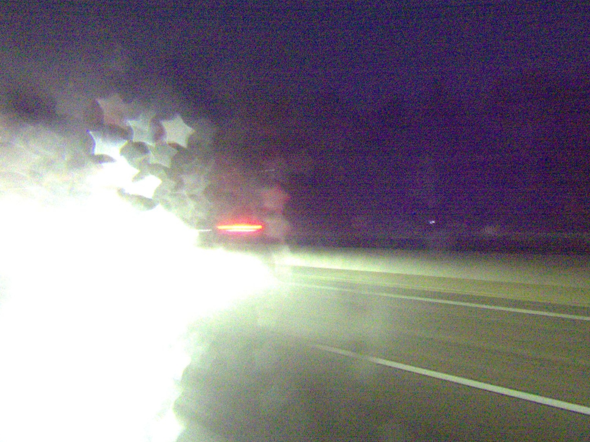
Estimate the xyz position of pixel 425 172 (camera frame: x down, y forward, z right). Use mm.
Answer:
(-4240, 35978, 11740)

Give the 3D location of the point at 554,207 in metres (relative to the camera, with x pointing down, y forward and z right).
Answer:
(-1.01, 30.95, 20.13)

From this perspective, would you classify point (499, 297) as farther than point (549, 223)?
No

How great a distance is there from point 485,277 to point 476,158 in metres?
27.3

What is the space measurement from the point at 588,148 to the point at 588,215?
25.9 ft

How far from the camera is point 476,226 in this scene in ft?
101

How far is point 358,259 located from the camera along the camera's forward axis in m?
10.8

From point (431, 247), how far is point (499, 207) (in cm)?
2447

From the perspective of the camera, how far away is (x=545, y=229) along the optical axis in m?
27.9

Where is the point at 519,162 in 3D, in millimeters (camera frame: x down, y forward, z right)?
(-4779, 33793, 18996)

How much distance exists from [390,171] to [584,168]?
14383mm

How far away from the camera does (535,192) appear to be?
3305cm

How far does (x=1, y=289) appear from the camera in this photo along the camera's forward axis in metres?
10.1

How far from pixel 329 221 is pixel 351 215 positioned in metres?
2.08

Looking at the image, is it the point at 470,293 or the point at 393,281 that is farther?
the point at 393,281

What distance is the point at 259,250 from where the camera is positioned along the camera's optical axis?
1345 cm

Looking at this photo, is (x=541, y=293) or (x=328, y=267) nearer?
(x=541, y=293)

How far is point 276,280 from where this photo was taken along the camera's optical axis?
40.9ft

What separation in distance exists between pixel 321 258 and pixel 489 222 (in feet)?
78.7

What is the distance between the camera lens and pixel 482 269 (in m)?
8.69

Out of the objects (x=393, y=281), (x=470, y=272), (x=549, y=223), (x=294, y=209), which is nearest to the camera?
(x=470, y=272)

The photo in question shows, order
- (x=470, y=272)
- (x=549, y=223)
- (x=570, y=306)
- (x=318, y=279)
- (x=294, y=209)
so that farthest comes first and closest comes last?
1. (x=294, y=209)
2. (x=549, y=223)
3. (x=318, y=279)
4. (x=470, y=272)
5. (x=570, y=306)

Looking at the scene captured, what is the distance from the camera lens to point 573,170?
95.9ft
